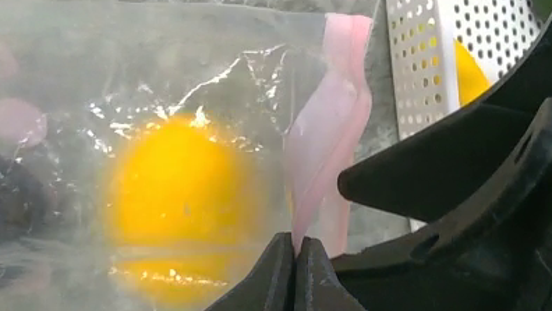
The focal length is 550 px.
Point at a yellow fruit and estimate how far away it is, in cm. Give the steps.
Location: (187, 197)
Opposite edges: (170, 118), (200, 301)
Size in pixels = sqrt((200 - 170)^2 + (301 - 118)^2) = 185 px
True size: about 11.2 cm
Distance from the camera = focal length * true size / size in pixels = 550 * 11.2 / 185 = 33.3 cm
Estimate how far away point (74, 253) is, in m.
0.301
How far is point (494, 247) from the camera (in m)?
0.127
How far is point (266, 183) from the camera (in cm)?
35.2
